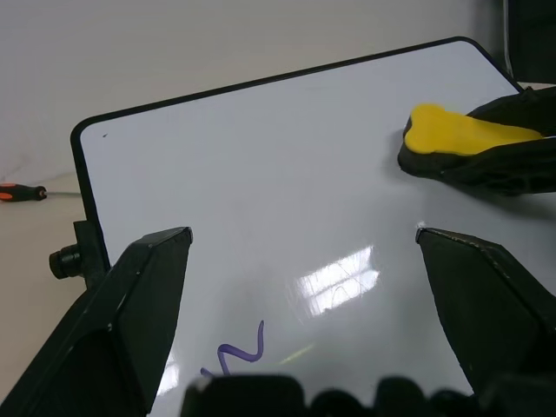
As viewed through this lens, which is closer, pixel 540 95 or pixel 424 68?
pixel 540 95

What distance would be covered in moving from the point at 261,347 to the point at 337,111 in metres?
0.152

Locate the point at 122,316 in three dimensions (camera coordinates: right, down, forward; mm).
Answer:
(-28, 19, 62)

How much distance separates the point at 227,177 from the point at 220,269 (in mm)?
52

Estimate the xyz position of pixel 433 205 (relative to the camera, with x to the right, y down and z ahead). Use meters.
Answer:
(0.091, -0.003, 0.202)

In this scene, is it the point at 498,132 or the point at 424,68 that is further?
the point at 424,68

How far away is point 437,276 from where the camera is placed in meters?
0.095

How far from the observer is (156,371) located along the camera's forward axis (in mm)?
75

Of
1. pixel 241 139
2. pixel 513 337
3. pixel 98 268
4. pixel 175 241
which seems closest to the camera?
pixel 513 337

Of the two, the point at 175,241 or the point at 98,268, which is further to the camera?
the point at 98,268

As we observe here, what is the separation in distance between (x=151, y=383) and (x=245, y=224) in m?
0.111

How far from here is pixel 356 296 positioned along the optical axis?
0.170 metres

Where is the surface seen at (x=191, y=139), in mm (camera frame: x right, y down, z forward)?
(-50, -41, 197)

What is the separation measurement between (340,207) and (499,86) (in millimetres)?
177

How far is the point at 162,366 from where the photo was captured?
79mm

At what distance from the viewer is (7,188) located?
498 mm

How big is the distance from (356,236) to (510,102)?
0.106 meters

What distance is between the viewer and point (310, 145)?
0.682 feet

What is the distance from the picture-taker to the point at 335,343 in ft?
0.520

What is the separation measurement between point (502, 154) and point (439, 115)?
0.039 m

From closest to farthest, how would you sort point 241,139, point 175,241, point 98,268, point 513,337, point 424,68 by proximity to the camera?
point 513,337 < point 175,241 < point 98,268 < point 241,139 < point 424,68

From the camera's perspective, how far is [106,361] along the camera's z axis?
0.062 m

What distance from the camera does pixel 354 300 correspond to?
6.63 inches
